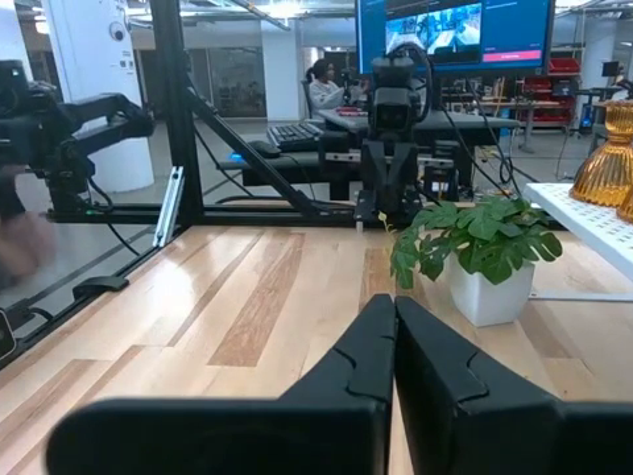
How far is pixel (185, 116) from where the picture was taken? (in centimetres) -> 74.0
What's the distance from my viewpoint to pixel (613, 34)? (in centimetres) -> 385.3
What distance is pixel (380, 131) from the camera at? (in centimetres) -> 57.0
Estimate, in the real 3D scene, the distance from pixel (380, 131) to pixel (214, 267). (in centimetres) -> 29.6
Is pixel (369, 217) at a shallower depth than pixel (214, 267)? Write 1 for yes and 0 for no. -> 0
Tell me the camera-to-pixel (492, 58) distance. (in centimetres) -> 97.9
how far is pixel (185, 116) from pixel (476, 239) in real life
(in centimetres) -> 54.8
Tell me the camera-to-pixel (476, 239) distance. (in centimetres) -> 38.6
